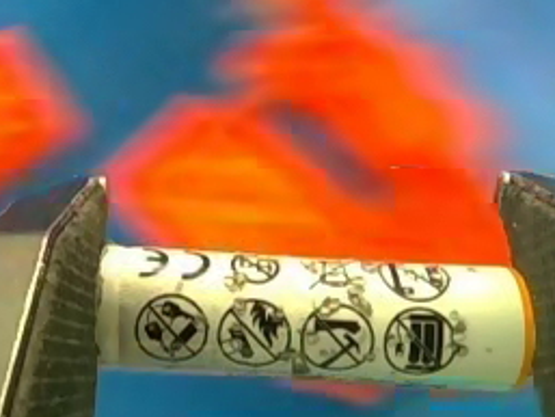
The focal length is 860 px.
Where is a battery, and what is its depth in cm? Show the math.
Location: (180, 307)
Edge pixels: (313, 376), (320, 260)
Apparent size = sqrt((320 - 313)^2 + (376 - 260)^2) = 116 px
Real size: about 1.3 cm
Distance = focal length * real size / apparent size = 860 * 1.3 / 116 = 9.6 cm
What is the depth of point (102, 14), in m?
0.20
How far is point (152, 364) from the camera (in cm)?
9.3
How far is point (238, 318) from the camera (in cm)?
9.3
